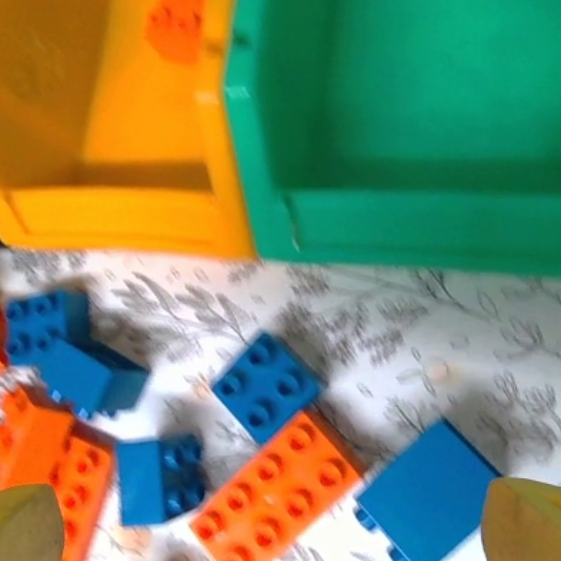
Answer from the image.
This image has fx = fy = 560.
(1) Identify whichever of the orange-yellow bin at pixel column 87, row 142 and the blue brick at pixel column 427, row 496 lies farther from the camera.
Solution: The orange-yellow bin sits farther back.
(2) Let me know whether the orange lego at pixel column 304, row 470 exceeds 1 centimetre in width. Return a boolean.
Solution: True
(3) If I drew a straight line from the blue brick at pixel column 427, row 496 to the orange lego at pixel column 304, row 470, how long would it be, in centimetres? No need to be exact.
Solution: It comes to 4 centimetres.
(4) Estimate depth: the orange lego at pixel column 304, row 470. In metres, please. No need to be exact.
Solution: Roughly 0.20 metres.
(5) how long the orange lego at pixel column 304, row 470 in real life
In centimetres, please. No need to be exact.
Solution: I'd put the orange lego at pixel column 304, row 470 at 6 centimetres.
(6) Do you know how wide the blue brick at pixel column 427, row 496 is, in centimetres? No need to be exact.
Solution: About 4 centimetres, judging by the image.
